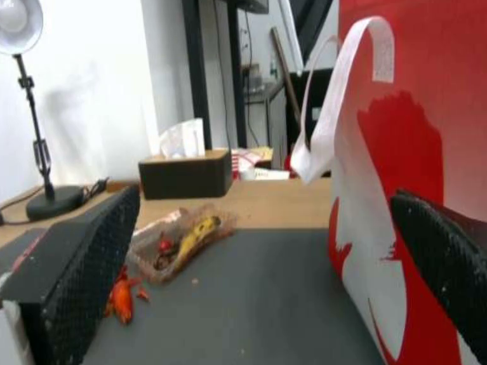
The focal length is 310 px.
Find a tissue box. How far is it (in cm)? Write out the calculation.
Pixel: (198, 176)
Edge pixels: (141, 177), (231, 172)
Size in pixels = √((231 − 141)² + (177 − 172)²) = 90 px
Actual size ≈ 23.5 cm
Depth = focal length × actual size ÷ size in pixels = 310 × 23.5 ÷ 90 = 80.9 cm
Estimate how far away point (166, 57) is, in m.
0.941
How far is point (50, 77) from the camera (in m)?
0.938
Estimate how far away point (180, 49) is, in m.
1.013
